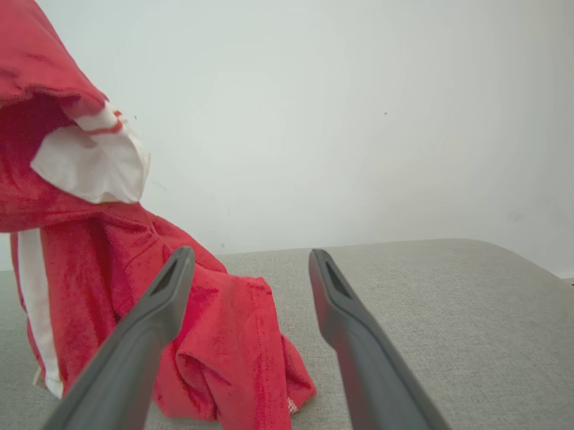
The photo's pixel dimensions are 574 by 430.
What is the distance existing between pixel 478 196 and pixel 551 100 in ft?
0.792

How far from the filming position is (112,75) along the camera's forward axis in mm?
619

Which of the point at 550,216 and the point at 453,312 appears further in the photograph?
the point at 550,216

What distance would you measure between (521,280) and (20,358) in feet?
1.828

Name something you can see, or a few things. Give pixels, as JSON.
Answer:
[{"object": "garment", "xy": [70, 239]}]

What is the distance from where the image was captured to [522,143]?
71.0 centimetres

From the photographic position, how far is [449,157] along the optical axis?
71.1 cm

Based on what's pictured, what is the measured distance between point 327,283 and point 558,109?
0.871 meters

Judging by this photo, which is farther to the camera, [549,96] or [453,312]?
[549,96]

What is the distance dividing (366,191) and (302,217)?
0.536 ft

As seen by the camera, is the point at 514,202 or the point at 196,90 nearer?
the point at 196,90

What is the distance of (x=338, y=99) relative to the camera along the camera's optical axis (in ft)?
2.173

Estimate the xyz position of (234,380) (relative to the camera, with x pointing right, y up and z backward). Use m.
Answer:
(-0.032, -0.102, -0.170)

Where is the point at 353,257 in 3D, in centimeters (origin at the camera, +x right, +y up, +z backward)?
(9.6, -6.2, -43.8)

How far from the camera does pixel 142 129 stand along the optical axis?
65.2cm

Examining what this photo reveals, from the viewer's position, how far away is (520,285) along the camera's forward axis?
1.162 ft

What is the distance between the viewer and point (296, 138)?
0.680m

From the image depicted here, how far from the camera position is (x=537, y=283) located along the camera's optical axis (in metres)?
0.361
